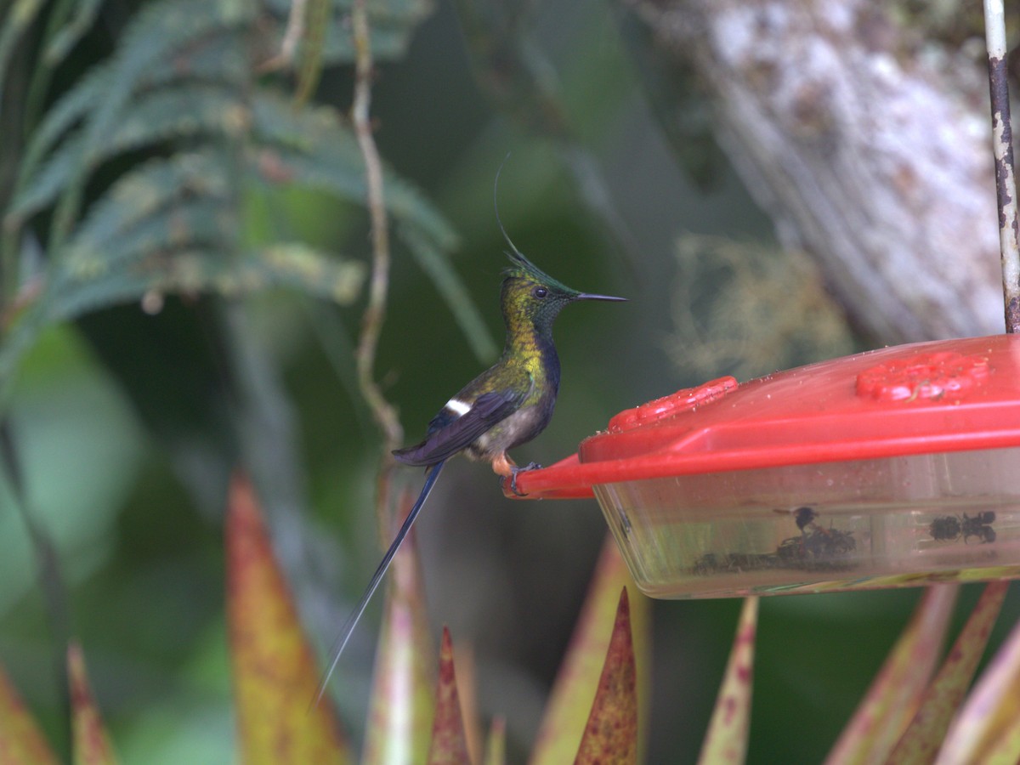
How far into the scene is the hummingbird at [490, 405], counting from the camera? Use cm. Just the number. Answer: 33.8
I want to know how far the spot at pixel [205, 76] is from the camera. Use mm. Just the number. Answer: 497
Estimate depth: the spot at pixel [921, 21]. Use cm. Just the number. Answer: 45.6
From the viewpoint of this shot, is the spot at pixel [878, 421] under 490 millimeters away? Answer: Yes
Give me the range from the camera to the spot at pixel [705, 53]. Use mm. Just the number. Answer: 496
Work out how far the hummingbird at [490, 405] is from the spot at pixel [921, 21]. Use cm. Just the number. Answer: 19.5
